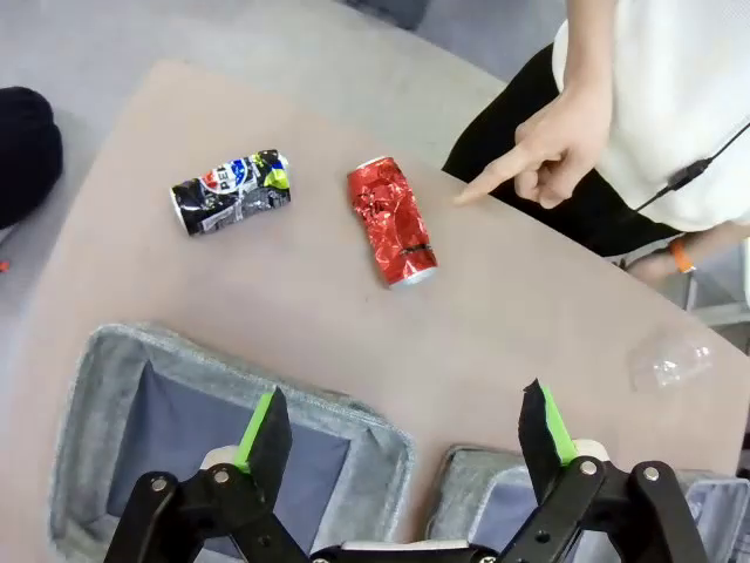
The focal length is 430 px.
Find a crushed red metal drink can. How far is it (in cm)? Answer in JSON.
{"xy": [381, 194], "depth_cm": 40.1}
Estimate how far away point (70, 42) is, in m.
1.140
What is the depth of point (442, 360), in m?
0.441
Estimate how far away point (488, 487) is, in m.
0.339
